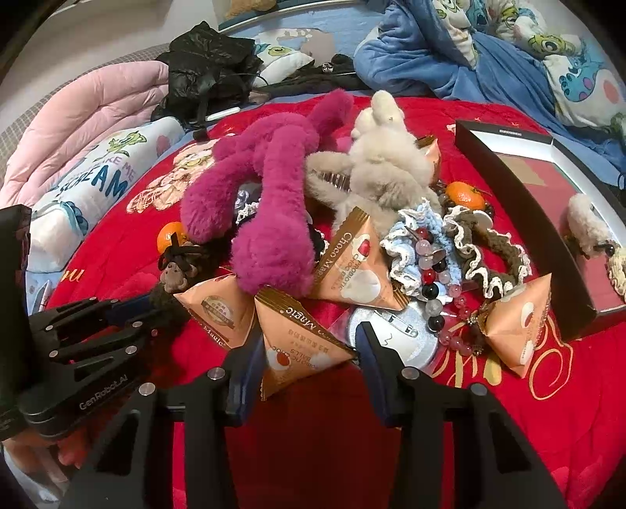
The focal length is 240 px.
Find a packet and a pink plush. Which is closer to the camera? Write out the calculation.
Packet: at (351, 273), depth ≈ 13.0 cm
Pink plush: at (272, 248), depth ≈ 9.5 cm
Depths: 9.5 < 13.0
Answer: pink plush
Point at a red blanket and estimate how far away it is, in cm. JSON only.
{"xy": [313, 446], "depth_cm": 9.6}
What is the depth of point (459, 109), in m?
0.400
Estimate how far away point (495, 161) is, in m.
0.177
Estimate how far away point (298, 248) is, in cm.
10.0
